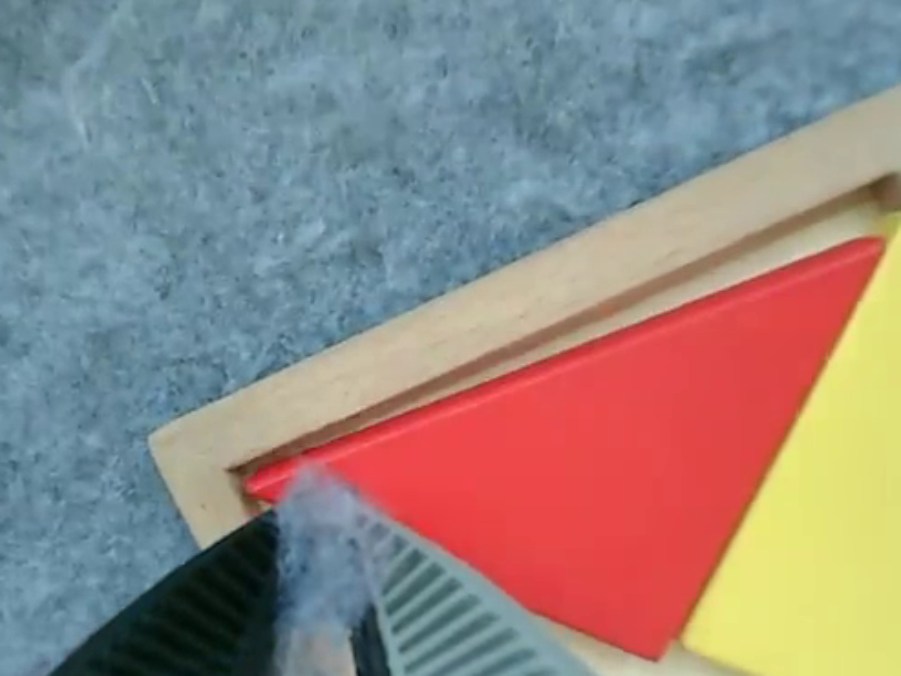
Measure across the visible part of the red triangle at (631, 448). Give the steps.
True span: about 4.2 cm
Edge pixels: (590, 343), (692, 605)
Span in the image = sqrt((692 - 590)^2 + (605 - 343)^2) = 281 px
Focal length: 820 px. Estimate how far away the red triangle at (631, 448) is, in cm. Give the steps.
Distance from the camera = focal length * true span / span in the image = 820 * 4.2 / 281 = 12.3 cm
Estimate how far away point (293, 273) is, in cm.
12.5
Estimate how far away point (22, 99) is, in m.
0.123
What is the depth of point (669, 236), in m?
0.112
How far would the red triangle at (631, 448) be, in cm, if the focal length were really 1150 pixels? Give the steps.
Distance from the camera = focal length * true span / span in the image = 1150 * 4.2 / 281 = 17.2 cm
